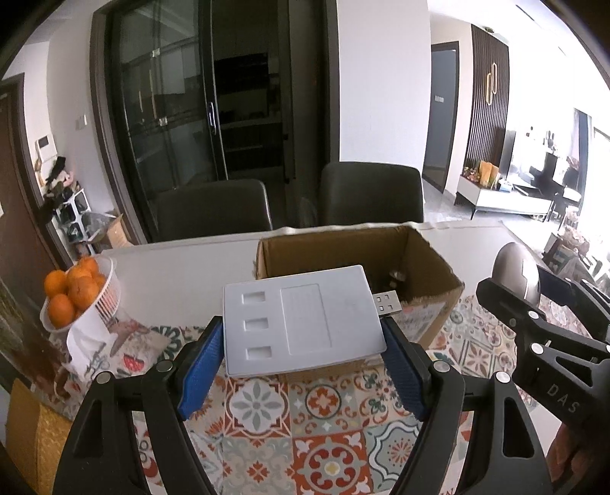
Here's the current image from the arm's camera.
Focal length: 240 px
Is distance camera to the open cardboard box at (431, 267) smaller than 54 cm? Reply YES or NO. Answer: YES
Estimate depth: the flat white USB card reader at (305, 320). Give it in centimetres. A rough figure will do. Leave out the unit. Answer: 11
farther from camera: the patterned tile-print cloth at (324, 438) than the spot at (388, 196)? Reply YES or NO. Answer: NO
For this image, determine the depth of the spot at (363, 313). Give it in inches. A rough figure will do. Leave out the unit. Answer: 4
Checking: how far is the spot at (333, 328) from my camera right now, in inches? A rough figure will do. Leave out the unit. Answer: 4
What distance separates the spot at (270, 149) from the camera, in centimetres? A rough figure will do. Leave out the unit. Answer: 294
